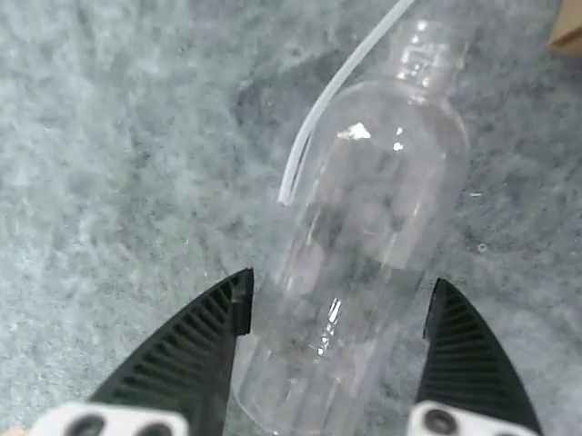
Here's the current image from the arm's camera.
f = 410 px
<question>how far between point x=227, y=250 and the thin white tube @ x=325, y=97
(Unit: metres) Roughly is fine.</question>
<answer>0.07</answer>
<question>how far between point x=178, y=332 and point x=309, y=115
(Unit: metres) Roughly is fine.</question>
<answer>0.09</answer>
<question>how far between point x=28, y=156 and point x=55, y=64
(Unit: metres) Roughly is fine.</question>
<answer>0.04</answer>
<question>how far between point x=554, y=286 and point x=222, y=65
(Unit: metres) Roughly is fine.</question>
<answer>0.15</answer>
<question>Can you tell if point x=554, y=286 is more than 0.33 m away from the camera? Yes or no?</question>
<answer>no</answer>
